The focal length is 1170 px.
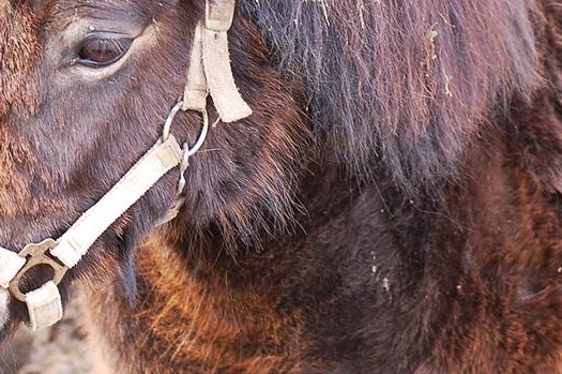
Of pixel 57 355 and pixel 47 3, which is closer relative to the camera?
pixel 47 3

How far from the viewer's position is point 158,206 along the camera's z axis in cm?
229

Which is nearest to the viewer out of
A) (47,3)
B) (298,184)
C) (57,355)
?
(47,3)

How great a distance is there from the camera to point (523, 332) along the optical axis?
2.69 m

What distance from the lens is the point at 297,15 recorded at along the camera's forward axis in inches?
86.7

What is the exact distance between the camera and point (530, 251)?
2.70 meters

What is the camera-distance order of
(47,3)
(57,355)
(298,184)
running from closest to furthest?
(47,3) → (298,184) → (57,355)

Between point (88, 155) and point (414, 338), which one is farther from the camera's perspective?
point (414, 338)

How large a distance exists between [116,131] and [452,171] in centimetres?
77

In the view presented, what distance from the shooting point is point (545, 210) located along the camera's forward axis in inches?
107

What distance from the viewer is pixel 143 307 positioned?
2661 mm

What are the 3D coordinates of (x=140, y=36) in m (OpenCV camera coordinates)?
(-0.26, -0.28, 2.17)

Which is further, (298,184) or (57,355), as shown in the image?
(57,355)

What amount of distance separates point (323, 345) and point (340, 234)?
250 mm

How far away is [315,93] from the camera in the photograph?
2.31 m

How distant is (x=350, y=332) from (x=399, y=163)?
16.3 inches

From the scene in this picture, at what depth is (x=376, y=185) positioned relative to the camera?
253 centimetres

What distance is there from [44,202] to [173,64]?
1.16 feet

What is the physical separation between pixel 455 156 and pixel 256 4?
552 millimetres

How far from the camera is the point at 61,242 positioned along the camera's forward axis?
2.19 meters

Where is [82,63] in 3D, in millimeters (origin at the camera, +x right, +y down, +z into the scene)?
(-362, -225, 2127)

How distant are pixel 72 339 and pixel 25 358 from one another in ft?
0.70

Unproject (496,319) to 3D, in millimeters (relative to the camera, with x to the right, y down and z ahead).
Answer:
(481, 297, 2661)
